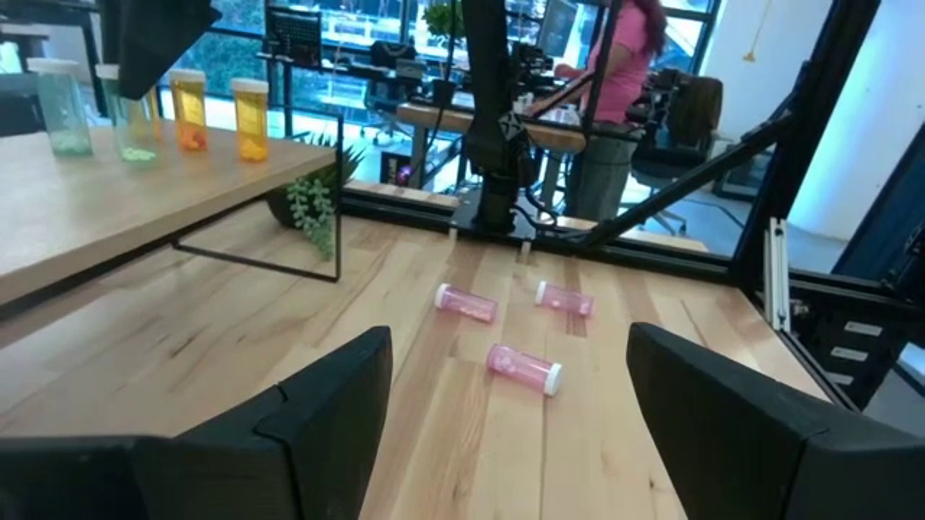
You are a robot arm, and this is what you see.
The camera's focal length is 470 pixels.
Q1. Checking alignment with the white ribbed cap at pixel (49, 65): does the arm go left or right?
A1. left

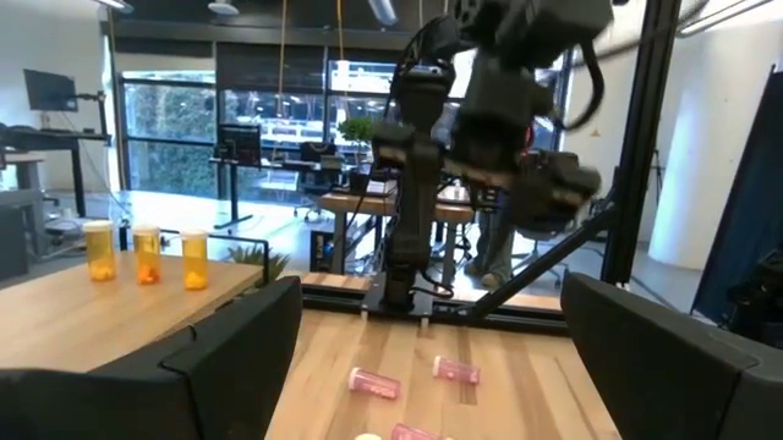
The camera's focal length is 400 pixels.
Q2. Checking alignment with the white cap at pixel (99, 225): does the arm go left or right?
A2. left

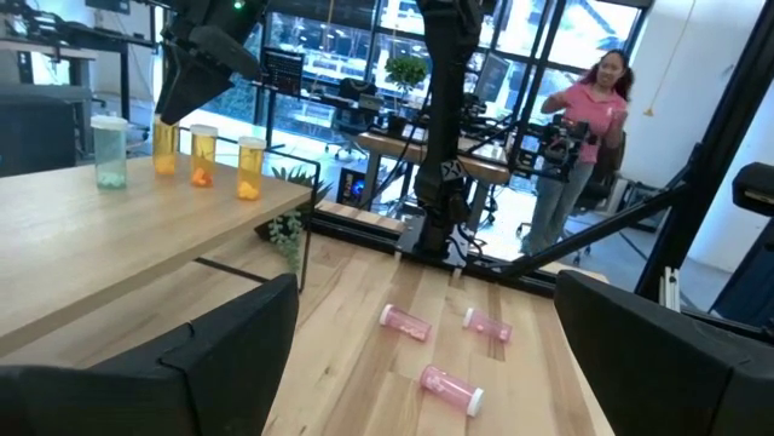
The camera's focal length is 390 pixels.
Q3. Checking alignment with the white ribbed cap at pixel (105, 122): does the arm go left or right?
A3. left

